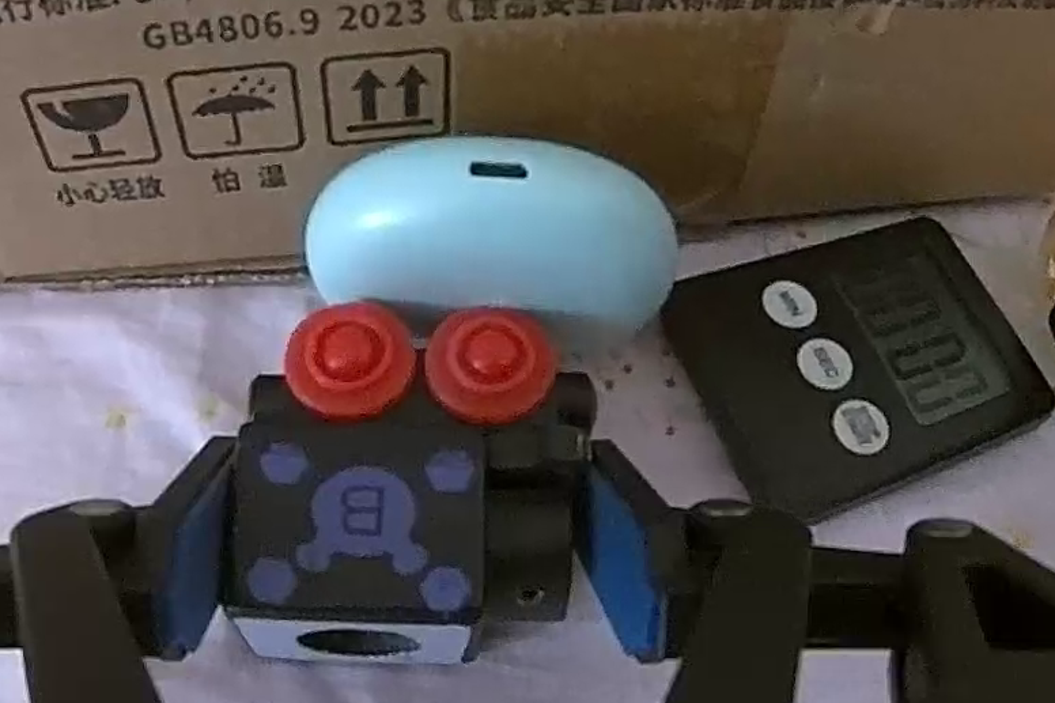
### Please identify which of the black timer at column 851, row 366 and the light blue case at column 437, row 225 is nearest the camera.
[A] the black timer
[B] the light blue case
B

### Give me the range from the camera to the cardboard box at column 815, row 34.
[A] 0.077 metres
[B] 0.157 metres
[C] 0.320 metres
B

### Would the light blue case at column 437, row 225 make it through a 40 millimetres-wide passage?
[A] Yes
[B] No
A

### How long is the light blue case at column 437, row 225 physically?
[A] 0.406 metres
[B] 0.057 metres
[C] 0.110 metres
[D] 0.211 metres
B

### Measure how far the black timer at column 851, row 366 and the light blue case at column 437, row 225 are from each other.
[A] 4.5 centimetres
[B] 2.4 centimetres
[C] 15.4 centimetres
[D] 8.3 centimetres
D

